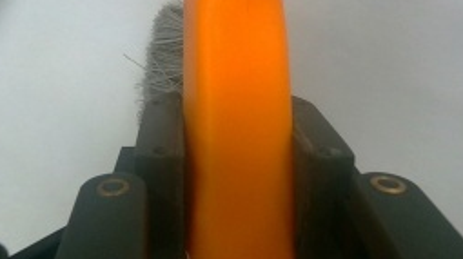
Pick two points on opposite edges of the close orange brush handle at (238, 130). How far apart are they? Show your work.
Physical size ≈ 2.2 cm
Opposite edges: (185, 129), (291, 131)
Size in the image = √((291 − 185)² + (131 − 129)²) = 106 px
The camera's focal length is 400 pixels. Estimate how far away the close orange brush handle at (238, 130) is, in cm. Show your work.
Depth = focal length × physical size / size in the image = 400 × 2.2 / 106 = 8.3 cm
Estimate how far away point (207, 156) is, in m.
0.078
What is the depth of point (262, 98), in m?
0.077
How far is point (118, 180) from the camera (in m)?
0.074
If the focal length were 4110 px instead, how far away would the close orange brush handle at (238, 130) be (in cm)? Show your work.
Depth = focal length × physical size / size in the image = 4110 × 2.2 / 106 = 85.3 cm
